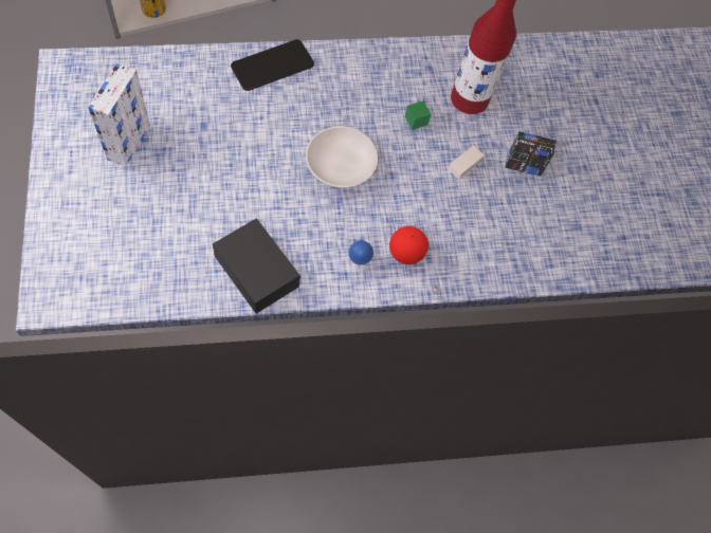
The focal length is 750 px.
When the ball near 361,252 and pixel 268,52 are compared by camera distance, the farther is pixel 268,52.
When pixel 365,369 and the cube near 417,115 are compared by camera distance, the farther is the cube near 417,115.
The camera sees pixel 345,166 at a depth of 4.5 feet.
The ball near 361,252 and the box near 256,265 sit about 0.6 feet from each other.
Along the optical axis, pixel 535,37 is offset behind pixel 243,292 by 1.1 feet.
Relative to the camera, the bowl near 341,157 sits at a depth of 4.6 feet.
